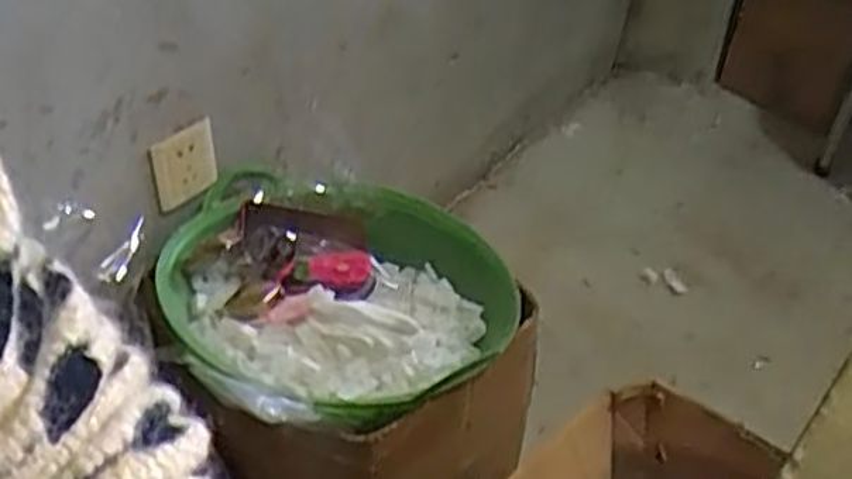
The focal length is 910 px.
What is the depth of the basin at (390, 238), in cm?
101.0
